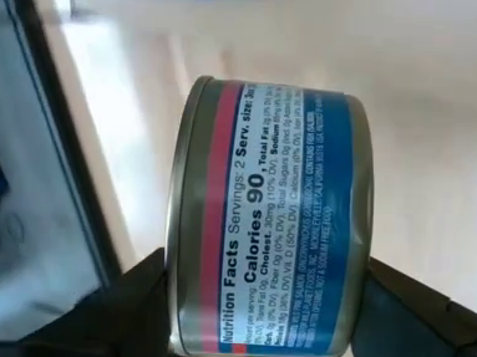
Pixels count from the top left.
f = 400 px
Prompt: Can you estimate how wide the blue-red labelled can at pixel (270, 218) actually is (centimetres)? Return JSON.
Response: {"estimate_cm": 4.5}

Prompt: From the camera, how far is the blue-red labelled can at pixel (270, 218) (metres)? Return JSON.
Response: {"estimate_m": 0.090}

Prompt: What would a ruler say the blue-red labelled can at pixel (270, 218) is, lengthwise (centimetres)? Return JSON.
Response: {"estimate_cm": 7.1}

